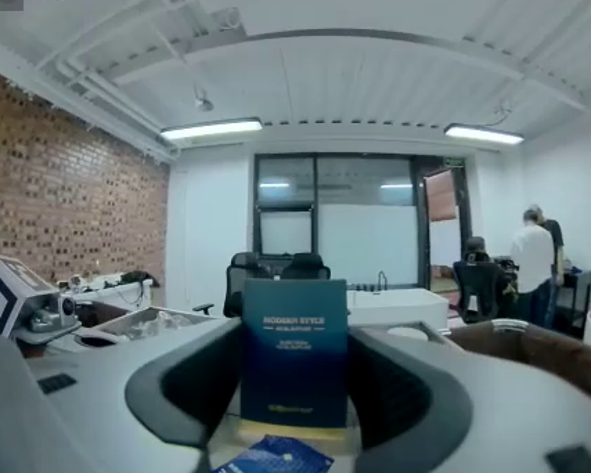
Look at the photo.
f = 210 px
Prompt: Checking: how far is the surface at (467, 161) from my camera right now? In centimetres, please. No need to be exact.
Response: That's 260 cm.

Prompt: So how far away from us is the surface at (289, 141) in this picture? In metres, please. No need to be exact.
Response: Roughly 2.74 m from the viewpoint.

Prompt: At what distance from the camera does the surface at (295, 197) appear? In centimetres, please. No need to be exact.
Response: I'd say 308 cm.

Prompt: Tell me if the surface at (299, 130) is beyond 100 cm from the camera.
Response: yes

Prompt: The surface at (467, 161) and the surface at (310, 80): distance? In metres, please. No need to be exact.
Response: Close to 2.72 m.

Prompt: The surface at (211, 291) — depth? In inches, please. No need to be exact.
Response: That's 114 in.

